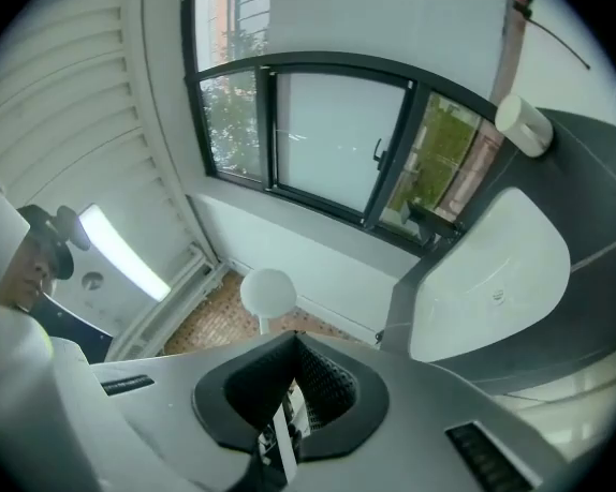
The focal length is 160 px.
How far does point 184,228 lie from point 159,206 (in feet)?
2.130

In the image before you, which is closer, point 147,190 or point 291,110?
point 291,110

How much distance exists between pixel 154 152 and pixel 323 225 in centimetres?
238.8

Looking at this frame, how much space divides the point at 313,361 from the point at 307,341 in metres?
0.013

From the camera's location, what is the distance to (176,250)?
2.451 m

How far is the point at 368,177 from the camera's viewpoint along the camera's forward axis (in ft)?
4.143

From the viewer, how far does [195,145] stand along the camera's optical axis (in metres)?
1.821

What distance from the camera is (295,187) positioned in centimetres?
163.9

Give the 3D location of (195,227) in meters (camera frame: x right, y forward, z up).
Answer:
(-1.932, 2.439, 0.324)

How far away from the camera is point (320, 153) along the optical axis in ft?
4.284

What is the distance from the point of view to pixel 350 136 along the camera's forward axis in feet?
3.645

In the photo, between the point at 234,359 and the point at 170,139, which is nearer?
the point at 234,359

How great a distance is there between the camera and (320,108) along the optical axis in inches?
41.29

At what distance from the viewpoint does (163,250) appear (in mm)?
2193

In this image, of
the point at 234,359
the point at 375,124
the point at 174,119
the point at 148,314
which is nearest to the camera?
the point at 234,359

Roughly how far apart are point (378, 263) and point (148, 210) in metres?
3.074

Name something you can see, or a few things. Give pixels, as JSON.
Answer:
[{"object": "sink", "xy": [490, 266]}]

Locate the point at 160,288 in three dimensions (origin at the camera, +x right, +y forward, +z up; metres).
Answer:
(-2.354, 1.978, -0.693)
